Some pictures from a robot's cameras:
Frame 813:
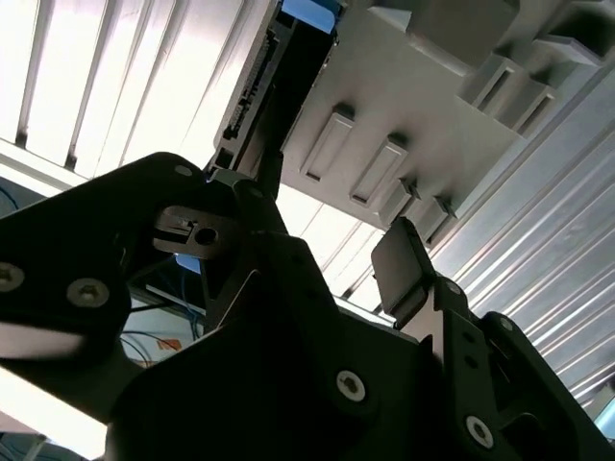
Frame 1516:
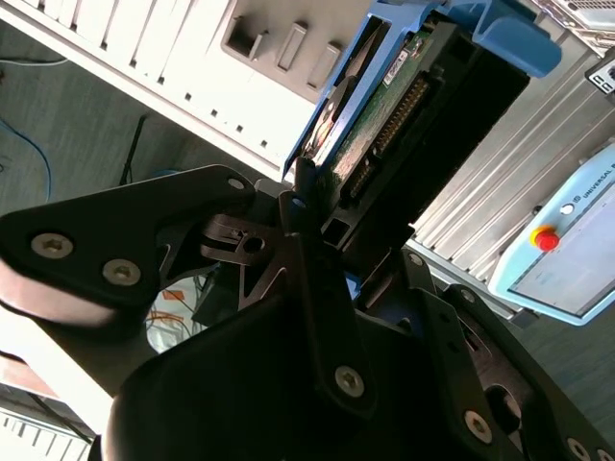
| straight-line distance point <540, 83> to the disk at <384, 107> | 482 millimetres. |
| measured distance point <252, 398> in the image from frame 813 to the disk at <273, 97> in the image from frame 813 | 104 millimetres. |
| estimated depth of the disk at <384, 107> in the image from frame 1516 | 117 millimetres. |
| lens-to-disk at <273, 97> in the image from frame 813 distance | 136 millimetres. |
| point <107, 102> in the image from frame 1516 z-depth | 1350 millimetres. |
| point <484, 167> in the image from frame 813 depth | 306 millimetres. |
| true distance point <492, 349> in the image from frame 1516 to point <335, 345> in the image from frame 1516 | 58 millimetres. |
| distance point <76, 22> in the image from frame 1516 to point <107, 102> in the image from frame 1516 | 990 millimetres. |
